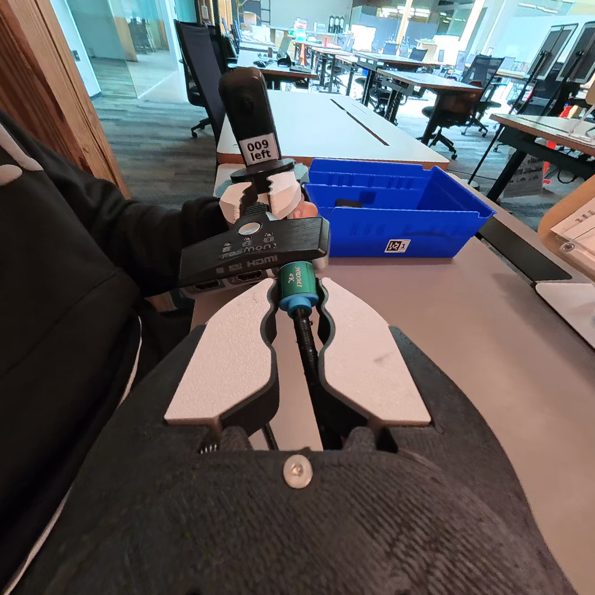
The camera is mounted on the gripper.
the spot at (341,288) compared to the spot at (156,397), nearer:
spot at (156,397)
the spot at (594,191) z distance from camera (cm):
35
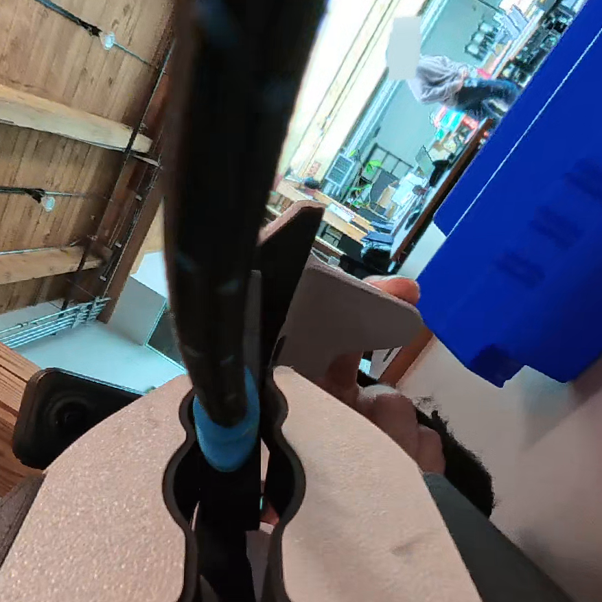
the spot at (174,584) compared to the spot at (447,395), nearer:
spot at (174,584)
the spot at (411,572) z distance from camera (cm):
7
